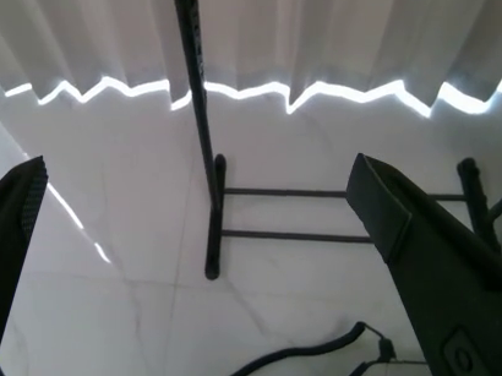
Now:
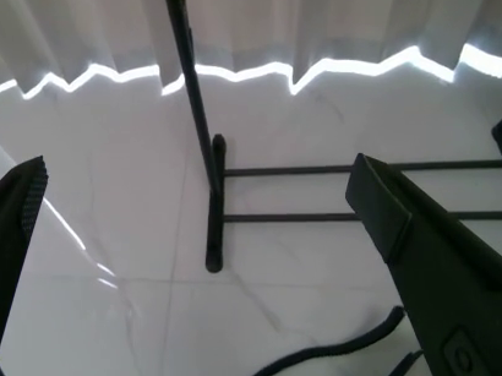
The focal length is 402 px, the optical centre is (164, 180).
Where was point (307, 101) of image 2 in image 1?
[301, 124]
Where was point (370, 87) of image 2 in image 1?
[357, 115]
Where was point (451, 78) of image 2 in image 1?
[428, 114]
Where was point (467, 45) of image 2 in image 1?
[445, 84]
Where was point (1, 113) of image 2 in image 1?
[20, 116]
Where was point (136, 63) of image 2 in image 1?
[147, 78]
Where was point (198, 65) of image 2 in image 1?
[205, 81]
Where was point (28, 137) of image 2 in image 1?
[45, 141]
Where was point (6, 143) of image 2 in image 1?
[25, 145]
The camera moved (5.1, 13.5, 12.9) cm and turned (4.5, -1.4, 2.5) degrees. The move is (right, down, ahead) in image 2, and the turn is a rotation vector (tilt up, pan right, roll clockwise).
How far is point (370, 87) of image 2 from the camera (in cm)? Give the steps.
Match in image 1: (357, 115)
Lens distortion: small
Without the rotation = (357, 115) rotated by (-4.5, 1.4, -2.5) degrees = (365, 138)
Shift in y = 138 − 87 = 51 px
Pixels from centre = 138 − 180 = -42 px
Depth = (focal length × move down − pixels from centre × move ahead) ÷ shift = (402 × 13.5 − (-42) × 12.9) ÷ 51 = (5427 − (-541.8)) ÷ 51 = 5968.8 ÷ 51 = 117.0 cm
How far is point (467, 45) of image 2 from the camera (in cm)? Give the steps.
Match in image 1: (445, 84)
Lens distortion: small
Without the rotation = (445, 84) rotated by (-4.5, 1.4, -2.5) degrees = (451, 103)
Shift in y = 103 − 45 = 58 px
Pixels from centre = 103 − 180 = -77 px
Depth = (focal length × move down − pixels from centre × move ahead) ÷ shift = (402 × 13.5 − (-77) × 12.9) ÷ 58 = (5427 − (-993.3)) ÷ 58 = 6420.3 ÷ 58 = 110.7 cm
